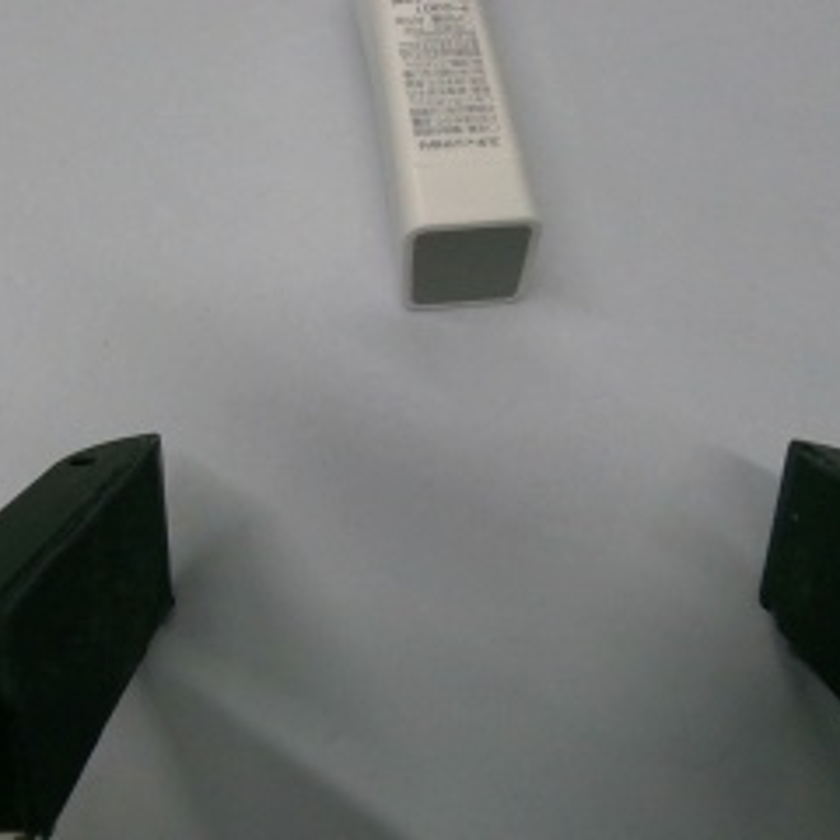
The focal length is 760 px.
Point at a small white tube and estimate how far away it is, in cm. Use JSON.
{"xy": [467, 211], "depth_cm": 10.5}
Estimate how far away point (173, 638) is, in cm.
9.8
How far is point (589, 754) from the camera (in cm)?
9.2
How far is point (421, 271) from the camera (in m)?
0.113
